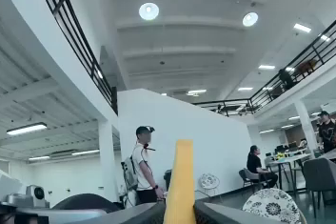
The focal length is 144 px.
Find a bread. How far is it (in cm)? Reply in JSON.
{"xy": [180, 190], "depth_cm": 11.5}
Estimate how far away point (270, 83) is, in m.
5.125
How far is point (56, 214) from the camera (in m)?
0.104
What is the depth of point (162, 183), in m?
3.325
